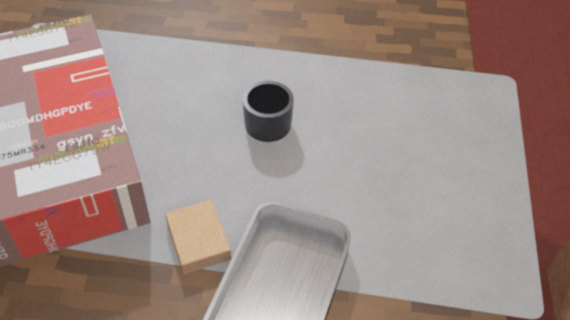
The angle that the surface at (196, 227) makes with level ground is 0 deg.
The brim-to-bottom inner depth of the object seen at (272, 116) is 3.6 centimeters.
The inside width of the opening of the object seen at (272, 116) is 4.1 centimeters.
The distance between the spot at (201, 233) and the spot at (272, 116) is 13.3 centimeters.
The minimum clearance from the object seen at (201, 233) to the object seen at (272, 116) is 9.1 centimeters.
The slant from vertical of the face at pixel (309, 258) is 90 deg.
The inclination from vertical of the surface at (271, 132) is 3 deg.
